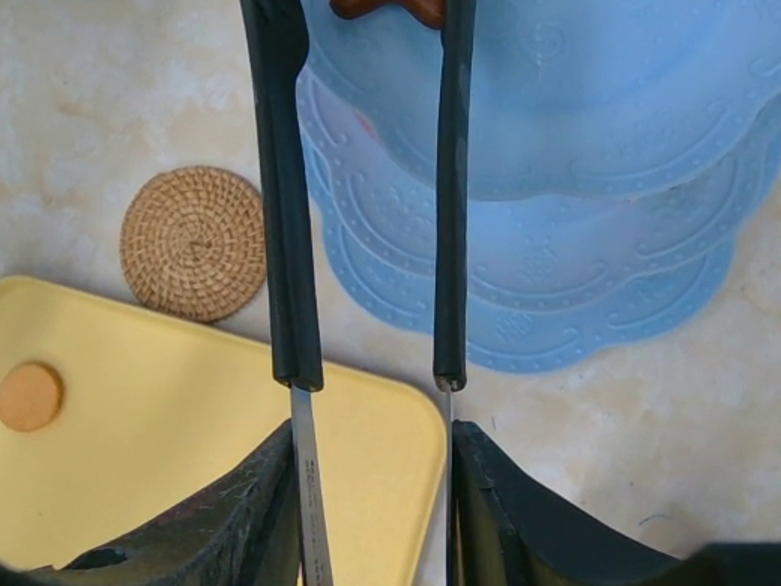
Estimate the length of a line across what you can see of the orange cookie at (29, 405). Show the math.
Actual size ≈ 4.2 cm
Edges: (29, 362), (29, 431)
Size in pixels = 431 - 362 = 69 px
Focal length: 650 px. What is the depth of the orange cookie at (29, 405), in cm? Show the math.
Distance = focal length × actual size / size in pixels = 650 × 4.2 / 69 = 39.6 cm
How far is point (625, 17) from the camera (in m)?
0.17
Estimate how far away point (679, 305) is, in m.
0.34
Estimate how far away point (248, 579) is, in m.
0.08
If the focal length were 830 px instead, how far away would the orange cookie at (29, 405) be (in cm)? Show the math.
Distance = focal length × actual size / size in pixels = 830 × 4.2 / 69 = 50.5 cm
